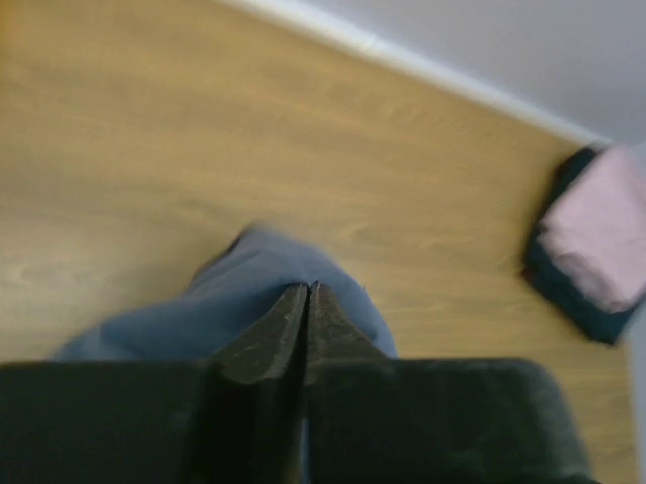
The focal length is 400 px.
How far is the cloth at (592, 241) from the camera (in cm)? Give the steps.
Physical span ~ 20.5 cm
Edges: (592, 161), (592, 299)
Span in the image = 299 - 161 = 138 px
Depth = focal length * physical span / span in the image = 400 * 20.5 / 138 = 59.4 cm
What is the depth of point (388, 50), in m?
0.50
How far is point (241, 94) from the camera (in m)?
0.40
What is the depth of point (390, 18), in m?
0.47
